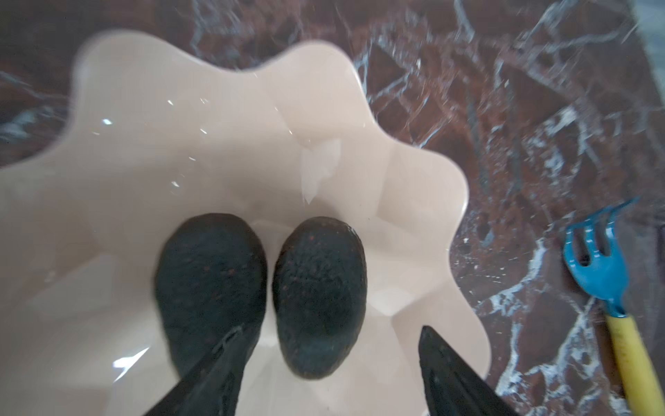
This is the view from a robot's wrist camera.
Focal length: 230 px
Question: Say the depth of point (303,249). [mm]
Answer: 123 mm

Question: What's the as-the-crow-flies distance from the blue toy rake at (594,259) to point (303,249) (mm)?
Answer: 312 mm

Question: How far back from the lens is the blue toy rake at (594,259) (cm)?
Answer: 24.1 cm

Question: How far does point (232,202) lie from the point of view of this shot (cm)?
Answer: 15.8 cm

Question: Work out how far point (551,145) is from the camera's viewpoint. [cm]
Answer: 24.8 cm

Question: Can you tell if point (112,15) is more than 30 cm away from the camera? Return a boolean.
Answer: false

